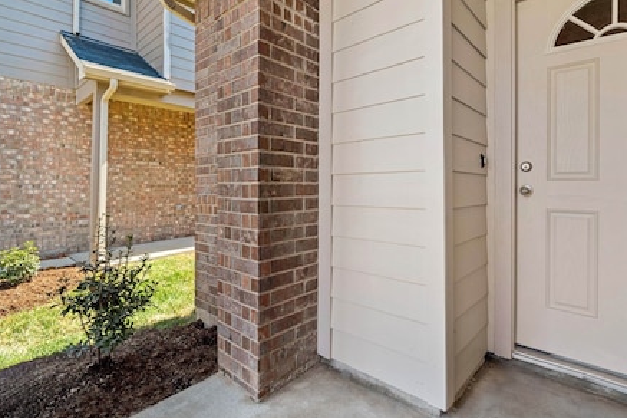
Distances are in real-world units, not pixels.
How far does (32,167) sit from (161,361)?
440cm

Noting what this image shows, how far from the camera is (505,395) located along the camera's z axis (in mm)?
1681

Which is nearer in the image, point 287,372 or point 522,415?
point 522,415

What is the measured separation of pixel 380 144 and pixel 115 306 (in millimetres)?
1799

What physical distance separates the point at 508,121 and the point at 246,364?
1.88 meters

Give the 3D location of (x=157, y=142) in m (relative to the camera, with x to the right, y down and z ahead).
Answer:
(-2.72, -1.18, 6.14)

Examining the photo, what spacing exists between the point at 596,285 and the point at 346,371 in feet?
4.37

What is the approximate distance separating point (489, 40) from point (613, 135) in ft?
2.62

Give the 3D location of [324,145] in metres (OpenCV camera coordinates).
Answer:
(0.07, -0.36, 1.93)

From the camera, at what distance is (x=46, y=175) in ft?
17.0

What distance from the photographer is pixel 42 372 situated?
2234mm

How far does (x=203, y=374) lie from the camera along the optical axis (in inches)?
81.0

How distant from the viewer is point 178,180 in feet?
21.1

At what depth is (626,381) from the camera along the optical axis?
164 cm

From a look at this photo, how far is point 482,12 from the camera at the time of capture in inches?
71.8

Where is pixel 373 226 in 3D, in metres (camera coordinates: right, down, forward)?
(0.31, 0.08, 1.77)

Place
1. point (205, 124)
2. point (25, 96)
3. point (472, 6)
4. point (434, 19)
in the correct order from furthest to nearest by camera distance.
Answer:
point (25, 96), point (205, 124), point (472, 6), point (434, 19)

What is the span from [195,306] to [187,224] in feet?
12.9

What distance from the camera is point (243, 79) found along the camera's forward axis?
167 centimetres

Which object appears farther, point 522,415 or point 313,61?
point 313,61

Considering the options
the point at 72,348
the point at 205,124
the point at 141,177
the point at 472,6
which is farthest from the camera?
the point at 141,177

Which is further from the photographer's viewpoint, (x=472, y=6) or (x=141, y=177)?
(x=141, y=177)

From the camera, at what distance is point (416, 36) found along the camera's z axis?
59.3 inches
